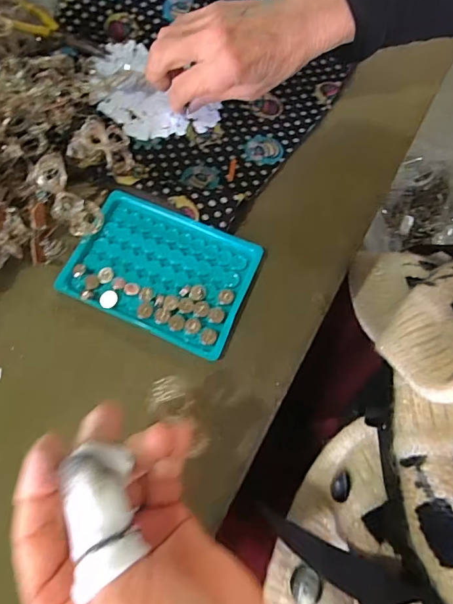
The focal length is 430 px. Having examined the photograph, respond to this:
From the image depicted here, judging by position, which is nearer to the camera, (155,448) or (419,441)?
(155,448)

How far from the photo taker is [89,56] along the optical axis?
374 millimetres

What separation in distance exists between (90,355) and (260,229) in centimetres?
16.1

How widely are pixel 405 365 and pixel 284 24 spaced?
254 millimetres

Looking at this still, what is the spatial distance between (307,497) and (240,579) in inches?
5.60

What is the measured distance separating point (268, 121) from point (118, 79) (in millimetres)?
143

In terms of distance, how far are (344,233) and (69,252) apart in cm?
22.4

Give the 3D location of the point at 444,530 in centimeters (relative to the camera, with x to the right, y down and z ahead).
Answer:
(10.3, 10.8, 23.9)

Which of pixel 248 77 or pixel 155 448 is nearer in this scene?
pixel 155 448

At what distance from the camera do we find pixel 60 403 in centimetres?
29.8

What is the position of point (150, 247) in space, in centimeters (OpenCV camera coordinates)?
(-6.3, -4.6, 33.3)

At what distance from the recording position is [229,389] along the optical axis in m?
0.309

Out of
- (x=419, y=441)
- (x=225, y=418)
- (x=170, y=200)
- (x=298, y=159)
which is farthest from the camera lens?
(x=298, y=159)

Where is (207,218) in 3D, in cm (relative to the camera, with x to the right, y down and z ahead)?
(-1.8, -6.9, 33.4)

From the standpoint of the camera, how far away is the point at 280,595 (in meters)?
0.328

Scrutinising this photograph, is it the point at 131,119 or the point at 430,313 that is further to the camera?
the point at 131,119

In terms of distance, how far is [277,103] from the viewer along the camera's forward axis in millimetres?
388

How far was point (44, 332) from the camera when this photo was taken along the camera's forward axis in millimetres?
306

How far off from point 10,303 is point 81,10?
283 millimetres

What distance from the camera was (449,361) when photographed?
0.845 feet

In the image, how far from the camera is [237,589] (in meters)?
0.199

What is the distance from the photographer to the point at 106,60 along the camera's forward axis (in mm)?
381

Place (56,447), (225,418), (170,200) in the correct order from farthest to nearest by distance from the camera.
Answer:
(170,200) > (225,418) > (56,447)
